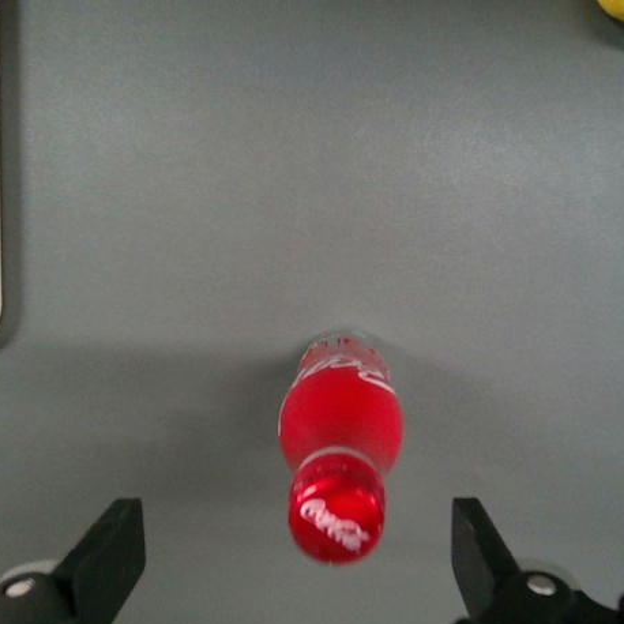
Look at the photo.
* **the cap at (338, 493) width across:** 2.7 cm
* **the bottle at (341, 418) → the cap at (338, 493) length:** 4.6 cm
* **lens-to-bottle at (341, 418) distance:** 19.3 cm
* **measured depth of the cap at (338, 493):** 14.9 cm
